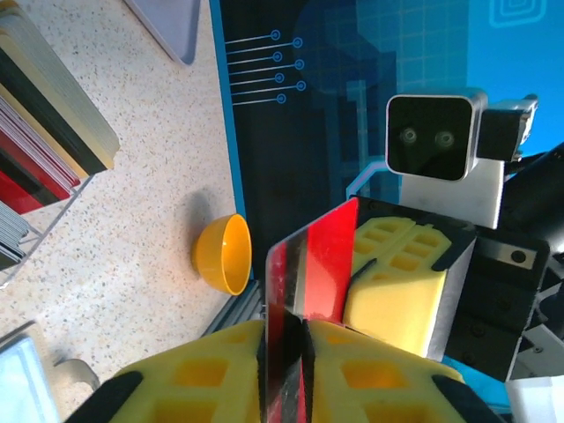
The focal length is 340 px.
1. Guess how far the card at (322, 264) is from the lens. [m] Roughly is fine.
Its depth is about 0.09 m.
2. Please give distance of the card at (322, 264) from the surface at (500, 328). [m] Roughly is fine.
They're about 0.12 m apart.
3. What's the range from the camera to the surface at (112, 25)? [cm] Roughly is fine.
Its depth is about 33 cm.
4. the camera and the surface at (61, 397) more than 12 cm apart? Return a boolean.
true
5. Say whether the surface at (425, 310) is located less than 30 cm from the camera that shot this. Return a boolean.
true
